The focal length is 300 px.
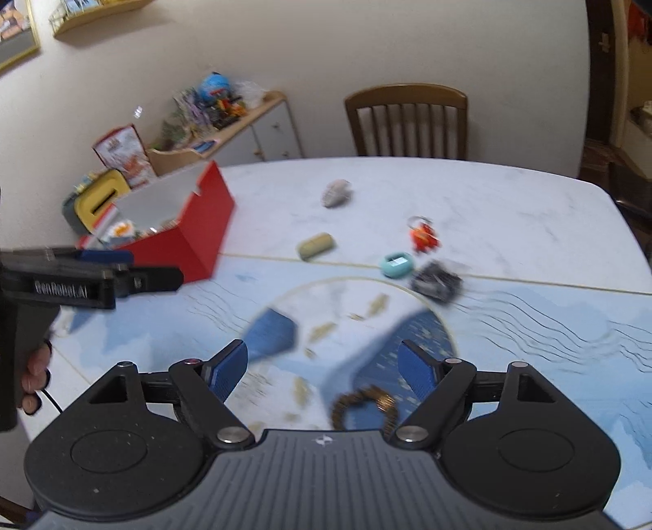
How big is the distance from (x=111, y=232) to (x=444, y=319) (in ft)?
1.940

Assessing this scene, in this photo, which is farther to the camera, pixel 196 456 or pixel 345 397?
pixel 345 397

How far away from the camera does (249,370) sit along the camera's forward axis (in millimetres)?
323

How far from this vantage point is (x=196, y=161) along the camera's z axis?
2.645 feet

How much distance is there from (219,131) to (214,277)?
0.778m

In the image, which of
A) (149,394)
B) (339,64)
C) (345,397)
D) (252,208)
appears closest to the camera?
(149,394)

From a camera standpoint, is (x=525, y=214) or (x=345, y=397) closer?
(x=345, y=397)

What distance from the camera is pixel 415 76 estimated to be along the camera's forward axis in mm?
956

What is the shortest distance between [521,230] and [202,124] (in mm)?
1160

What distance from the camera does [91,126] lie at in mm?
709

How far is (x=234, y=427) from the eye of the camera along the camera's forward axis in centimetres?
5.8

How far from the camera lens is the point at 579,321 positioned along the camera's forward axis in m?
0.252

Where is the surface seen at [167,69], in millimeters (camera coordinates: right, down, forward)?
(-649, -846, 942)

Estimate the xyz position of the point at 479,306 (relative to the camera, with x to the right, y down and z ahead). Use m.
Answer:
(0.176, 0.038, 0.308)

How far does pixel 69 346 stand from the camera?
42.1cm

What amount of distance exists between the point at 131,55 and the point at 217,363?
128.8cm

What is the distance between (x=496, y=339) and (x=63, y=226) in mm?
1092

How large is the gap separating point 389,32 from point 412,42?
0.092 metres

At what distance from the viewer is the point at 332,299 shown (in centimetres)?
36.9

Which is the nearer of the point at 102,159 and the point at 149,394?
the point at 149,394

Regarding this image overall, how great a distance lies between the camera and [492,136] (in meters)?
1.016

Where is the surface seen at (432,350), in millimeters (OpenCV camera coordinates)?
(112, 80, 289)

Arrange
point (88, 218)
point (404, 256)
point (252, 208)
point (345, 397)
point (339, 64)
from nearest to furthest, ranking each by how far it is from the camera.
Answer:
1. point (345, 397)
2. point (404, 256)
3. point (252, 208)
4. point (88, 218)
5. point (339, 64)
